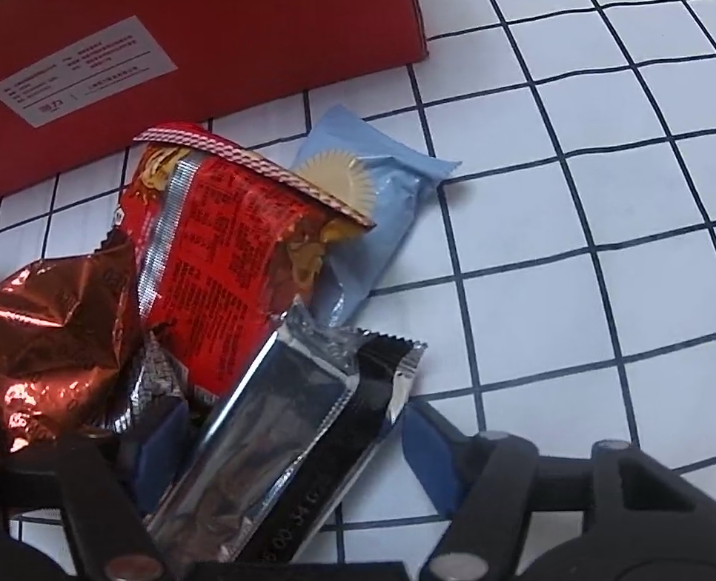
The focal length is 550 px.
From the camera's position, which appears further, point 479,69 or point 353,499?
point 479,69

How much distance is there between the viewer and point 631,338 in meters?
0.163

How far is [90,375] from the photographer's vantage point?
0.462 feet

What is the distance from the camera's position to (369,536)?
161mm

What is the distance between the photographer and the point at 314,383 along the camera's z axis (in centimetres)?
13.0

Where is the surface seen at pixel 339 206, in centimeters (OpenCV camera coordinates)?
(-0.5, -2.4, 15.6)

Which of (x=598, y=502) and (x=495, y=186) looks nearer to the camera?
(x=598, y=502)

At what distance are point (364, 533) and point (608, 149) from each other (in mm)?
160

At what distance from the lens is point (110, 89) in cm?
20.9

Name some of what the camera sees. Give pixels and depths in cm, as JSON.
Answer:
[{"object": "pale blue packet", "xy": [383, 200], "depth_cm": 18.8}, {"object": "black wrapper", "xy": [362, 408], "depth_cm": 13.4}, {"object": "silver bar wrapper", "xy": [265, 436], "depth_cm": 12.8}]

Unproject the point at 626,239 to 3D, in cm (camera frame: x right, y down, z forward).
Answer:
(9.4, -1.7, 17.5)

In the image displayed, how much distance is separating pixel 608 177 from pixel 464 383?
0.092 m

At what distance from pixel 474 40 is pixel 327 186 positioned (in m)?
0.104

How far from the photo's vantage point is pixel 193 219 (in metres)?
0.169

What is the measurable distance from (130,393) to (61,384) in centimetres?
2.0

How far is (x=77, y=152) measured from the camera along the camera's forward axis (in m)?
0.246

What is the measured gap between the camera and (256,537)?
4.92 inches

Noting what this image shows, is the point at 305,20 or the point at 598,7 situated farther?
the point at 598,7
